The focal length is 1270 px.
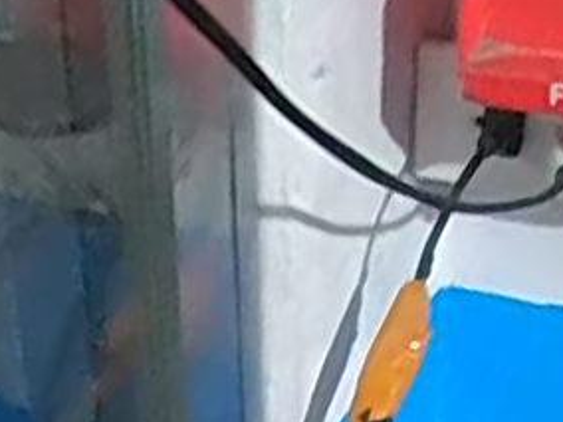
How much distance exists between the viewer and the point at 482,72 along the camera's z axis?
19.64 inches

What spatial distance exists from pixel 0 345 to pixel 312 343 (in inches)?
5.52

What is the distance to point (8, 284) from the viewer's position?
1.797 ft

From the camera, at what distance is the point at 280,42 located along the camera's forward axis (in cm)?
47.2

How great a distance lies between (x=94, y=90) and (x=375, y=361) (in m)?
0.16

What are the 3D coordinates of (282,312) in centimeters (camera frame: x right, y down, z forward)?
(0.0, 4.1, 52.0)

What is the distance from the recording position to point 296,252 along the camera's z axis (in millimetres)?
515

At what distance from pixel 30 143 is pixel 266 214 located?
0.321ft

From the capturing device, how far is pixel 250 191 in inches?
18.86

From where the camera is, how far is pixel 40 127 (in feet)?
1.63

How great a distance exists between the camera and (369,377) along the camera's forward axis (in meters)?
0.51

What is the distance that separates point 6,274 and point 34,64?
105 mm

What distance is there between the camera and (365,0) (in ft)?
1.75

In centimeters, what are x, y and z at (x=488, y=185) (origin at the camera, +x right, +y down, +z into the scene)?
(9.7, -1.2, 59.0)

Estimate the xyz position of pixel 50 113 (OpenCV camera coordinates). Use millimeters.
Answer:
(-89, -37, 490)

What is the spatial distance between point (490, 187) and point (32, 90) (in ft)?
0.72

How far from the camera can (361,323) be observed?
58.6 cm
